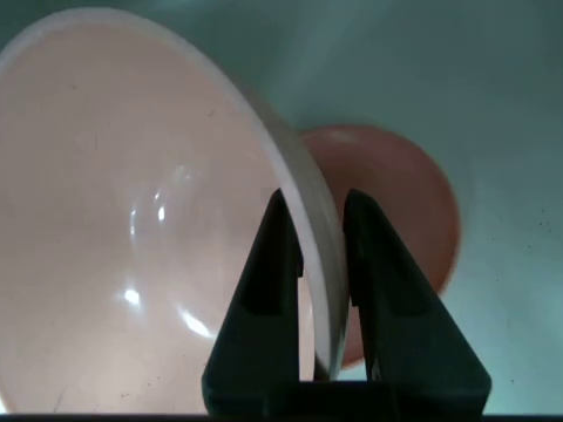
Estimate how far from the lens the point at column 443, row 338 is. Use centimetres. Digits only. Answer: 7.0
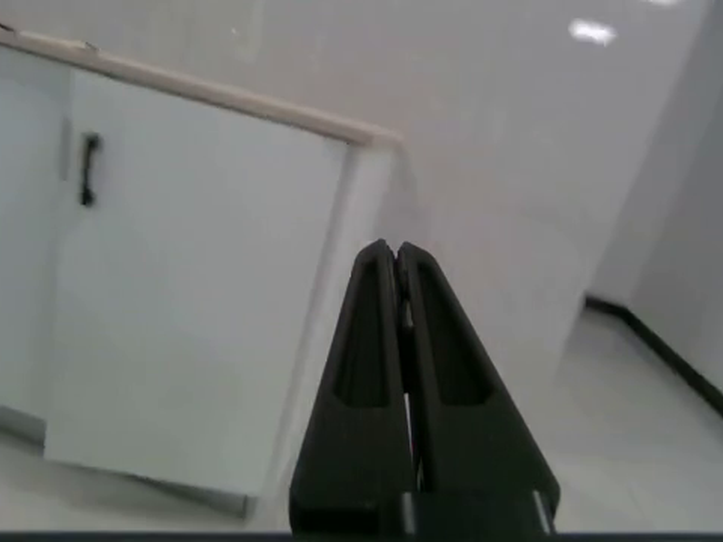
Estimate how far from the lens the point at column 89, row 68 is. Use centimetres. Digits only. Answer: 75.1
